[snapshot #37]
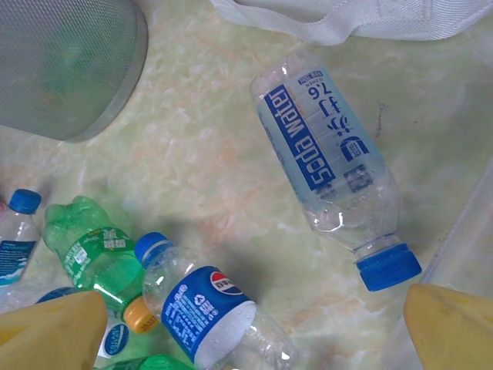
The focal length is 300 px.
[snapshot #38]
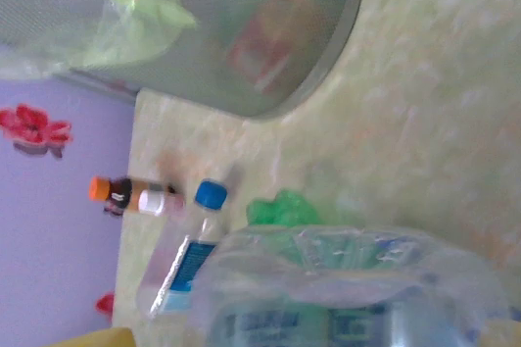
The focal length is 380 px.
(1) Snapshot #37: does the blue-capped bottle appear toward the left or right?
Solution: right
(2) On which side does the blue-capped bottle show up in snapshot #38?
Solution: left
